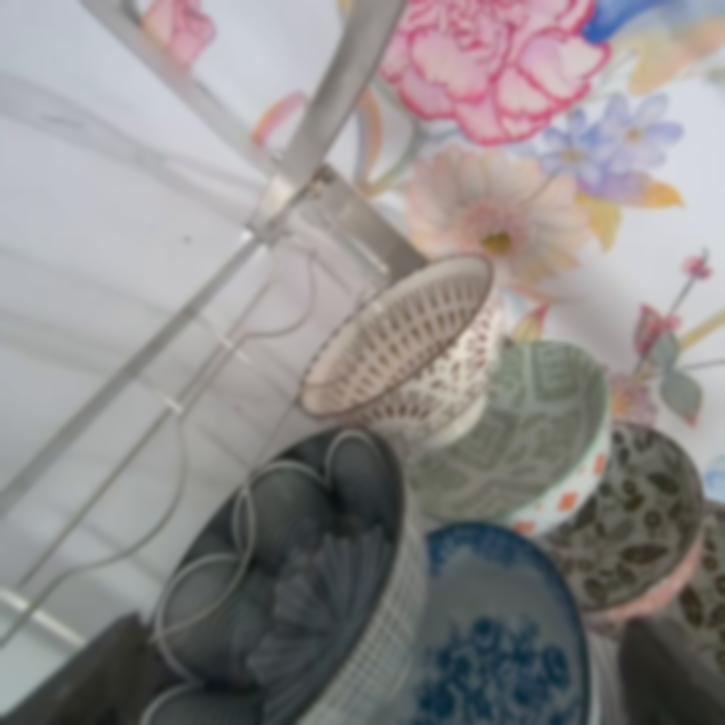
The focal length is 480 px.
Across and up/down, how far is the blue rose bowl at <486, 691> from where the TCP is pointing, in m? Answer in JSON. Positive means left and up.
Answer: {"left_m": -0.047, "up_m": -0.120}
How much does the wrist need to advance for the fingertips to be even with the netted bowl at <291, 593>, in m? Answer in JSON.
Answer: {"result_m": 0.076}
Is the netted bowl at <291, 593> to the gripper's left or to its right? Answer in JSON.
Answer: {"result": "left"}
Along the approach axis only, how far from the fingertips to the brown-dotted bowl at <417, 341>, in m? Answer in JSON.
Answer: {"result_m": 0.202}
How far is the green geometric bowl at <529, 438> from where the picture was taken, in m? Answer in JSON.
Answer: {"result_m": 0.294}
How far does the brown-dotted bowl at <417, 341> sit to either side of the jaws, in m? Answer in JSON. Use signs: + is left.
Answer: {"left_m": -0.026}
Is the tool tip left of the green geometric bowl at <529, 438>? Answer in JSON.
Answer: {"result": true}
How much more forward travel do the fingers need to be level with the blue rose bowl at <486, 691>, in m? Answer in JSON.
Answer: {"result_m": 0.063}
